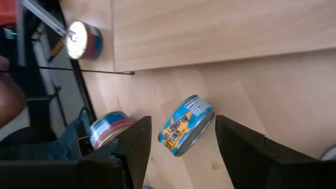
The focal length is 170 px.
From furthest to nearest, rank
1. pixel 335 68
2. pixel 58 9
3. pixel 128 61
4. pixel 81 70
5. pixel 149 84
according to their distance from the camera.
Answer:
pixel 58 9, pixel 81 70, pixel 149 84, pixel 128 61, pixel 335 68

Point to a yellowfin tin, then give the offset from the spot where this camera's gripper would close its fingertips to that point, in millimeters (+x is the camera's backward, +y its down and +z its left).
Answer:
(184, 124), offset (-92, 17, -11)

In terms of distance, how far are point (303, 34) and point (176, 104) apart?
7.57 inches

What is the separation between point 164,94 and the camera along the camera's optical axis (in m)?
0.309

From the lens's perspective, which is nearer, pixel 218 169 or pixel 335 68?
pixel 335 68

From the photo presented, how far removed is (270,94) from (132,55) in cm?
21.5

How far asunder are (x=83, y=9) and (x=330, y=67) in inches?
19.55

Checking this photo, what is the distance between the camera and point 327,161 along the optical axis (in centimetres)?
4.0

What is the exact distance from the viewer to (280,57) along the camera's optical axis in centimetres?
21.5

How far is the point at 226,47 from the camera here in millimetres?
206

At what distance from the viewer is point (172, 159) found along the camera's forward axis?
1.004ft

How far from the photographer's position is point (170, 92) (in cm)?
30.3

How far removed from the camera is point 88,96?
430mm

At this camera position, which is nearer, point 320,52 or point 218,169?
point 320,52

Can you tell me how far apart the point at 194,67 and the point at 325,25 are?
15.9 centimetres

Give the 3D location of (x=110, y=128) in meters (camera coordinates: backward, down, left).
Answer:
(-0.287, 0.058, 0.095)

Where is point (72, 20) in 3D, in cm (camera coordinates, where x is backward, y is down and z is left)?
(-45.4, -19.7, 25.3)

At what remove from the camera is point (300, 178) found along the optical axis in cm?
4.7
